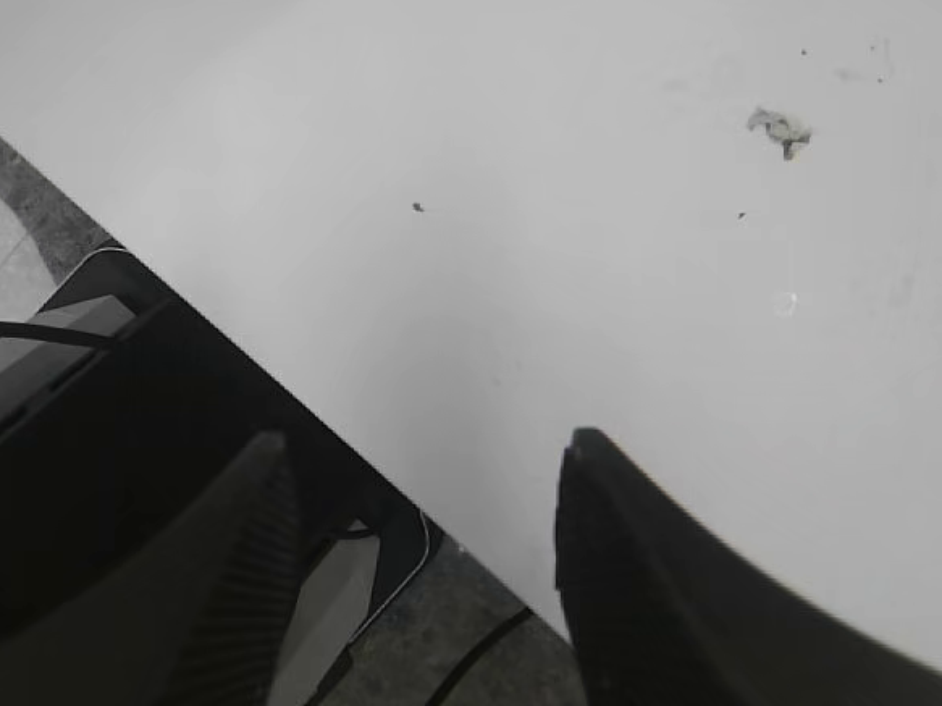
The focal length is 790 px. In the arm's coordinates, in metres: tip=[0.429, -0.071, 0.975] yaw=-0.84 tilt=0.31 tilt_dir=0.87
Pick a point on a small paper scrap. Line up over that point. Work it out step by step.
Small paper scrap: pixel (781, 130)
Going straight down, the gripper lands at: (432, 294)
Gap right in the picture ≈ 0.134 m
Gap up in the picture ≈ 0.063 m
Picture right, in the arm's axes = (cos(yaw), sin(yaw)) = (cos(-0.84), sin(-0.84)) = (0.667, -0.745)
Picture up, in the arm's axes = (-sin(yaw), cos(yaw)) = (0.745, 0.667)
Move = gap right × picture right + gap up × picture up = 0.134 × (0.667, -0.745) + 0.063 × (0.745, 0.667) = (0.136, -0.058) m
New position = tip + move = (0.429, -0.071) + (0.136, -0.058) = (0.565, -0.129) m
Length of the move = √(0.136² + (-0.058)²) = 0.148 m
Already lined up (within 0.02 m)? 0.148 ≥ 0.02, so no
